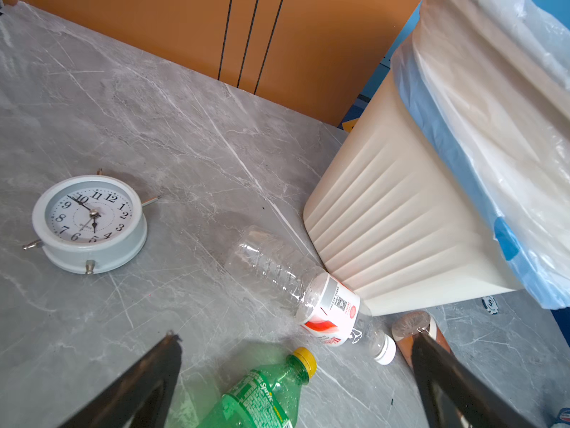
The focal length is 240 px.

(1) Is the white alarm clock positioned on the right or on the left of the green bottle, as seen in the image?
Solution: left
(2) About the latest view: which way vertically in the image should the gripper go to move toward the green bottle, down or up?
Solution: down
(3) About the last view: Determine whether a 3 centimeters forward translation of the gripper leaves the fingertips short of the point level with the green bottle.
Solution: yes
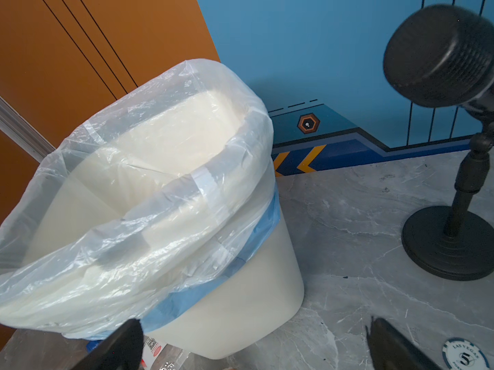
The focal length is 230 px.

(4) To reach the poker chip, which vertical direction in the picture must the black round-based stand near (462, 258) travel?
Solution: down
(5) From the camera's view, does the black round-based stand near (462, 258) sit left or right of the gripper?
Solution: right
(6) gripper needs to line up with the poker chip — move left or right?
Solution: right
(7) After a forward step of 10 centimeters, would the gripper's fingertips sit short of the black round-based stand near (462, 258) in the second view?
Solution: yes
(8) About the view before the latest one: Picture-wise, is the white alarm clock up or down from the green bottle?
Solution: up
